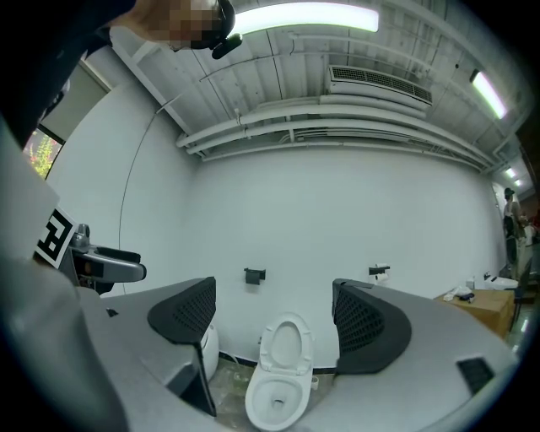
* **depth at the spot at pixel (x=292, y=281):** 41 inches
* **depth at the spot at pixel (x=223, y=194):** 59 inches
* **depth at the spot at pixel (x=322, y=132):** 51 inches
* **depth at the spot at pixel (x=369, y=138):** 49 inches
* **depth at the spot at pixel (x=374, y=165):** 47 inches
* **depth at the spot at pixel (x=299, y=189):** 51 inches
